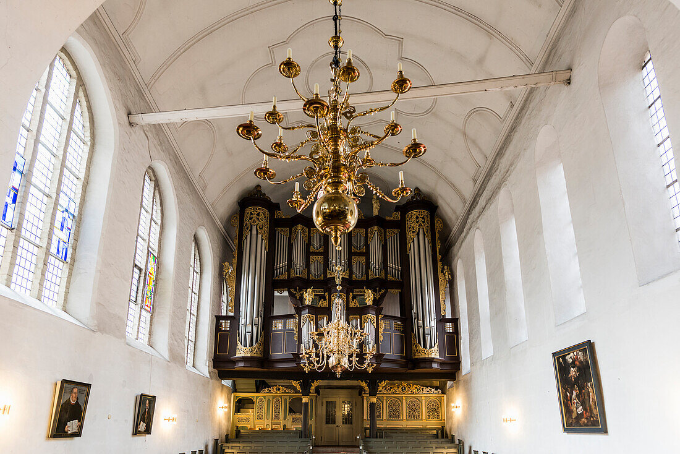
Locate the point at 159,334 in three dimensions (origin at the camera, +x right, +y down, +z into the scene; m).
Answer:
(-4.31, 2.57, 12.41)

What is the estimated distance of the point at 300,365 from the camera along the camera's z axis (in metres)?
15.5

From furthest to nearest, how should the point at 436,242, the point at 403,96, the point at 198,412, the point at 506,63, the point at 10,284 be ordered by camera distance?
the point at 436,242
the point at 198,412
the point at 506,63
the point at 403,96
the point at 10,284

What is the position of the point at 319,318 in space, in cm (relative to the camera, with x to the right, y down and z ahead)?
(-62, 283, 1616)

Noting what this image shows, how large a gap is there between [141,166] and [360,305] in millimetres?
9986

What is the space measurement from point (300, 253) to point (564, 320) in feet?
33.5

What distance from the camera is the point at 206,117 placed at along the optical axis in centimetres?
977

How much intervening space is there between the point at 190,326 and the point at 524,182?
32.7 feet

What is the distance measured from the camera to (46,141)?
827cm

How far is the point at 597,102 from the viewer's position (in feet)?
24.8

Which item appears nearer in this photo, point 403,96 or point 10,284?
point 10,284

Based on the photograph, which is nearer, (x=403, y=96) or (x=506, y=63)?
(x=403, y=96)

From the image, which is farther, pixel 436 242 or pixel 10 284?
pixel 436 242

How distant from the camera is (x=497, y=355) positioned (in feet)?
40.7

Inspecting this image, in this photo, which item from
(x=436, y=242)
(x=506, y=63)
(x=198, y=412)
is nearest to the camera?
(x=506, y=63)

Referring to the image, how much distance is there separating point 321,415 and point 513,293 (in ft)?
33.6

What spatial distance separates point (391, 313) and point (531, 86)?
12.3 meters

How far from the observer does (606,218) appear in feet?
23.8

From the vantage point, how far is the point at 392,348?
15688 millimetres

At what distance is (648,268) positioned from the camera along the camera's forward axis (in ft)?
21.0

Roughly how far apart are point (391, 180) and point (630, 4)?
503 inches

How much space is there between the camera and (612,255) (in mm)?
7047

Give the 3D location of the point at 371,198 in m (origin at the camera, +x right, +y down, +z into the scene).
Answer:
(1.26, -1.11, 20.58)
